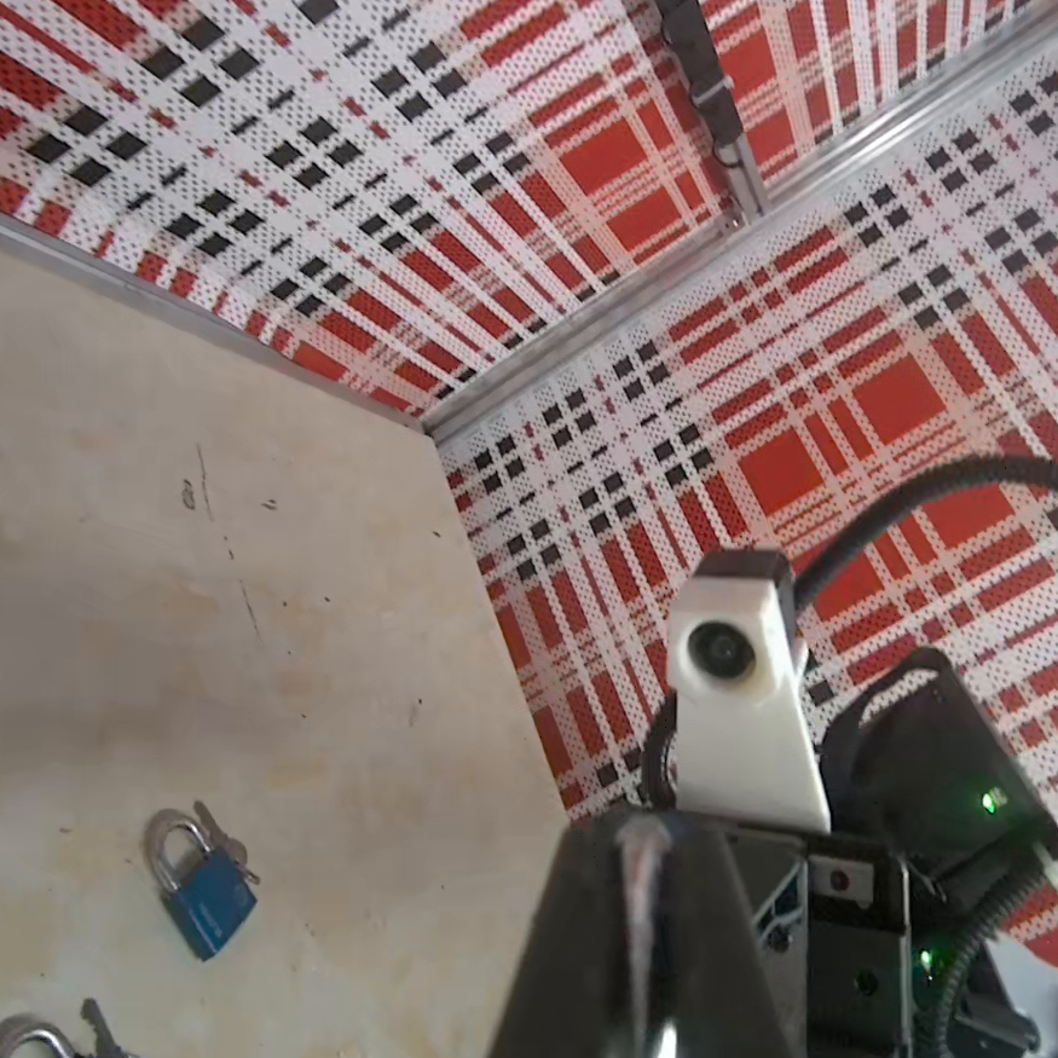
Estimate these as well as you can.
Question: Tell me how long the small dark padlock at [206, 896] is, end to end. Answer in a sentence.
Answer: Based on the photo, the length of the small dark padlock at [206, 896] is estimated at 66 millimetres.

Question: From where this photo was taken, how far away is the small dark padlock at [206, 896]? Answer in a sentence.
Answer: From the viewpoint of this photo, the small dark padlock at [206, 896] is 404 millimetres away.

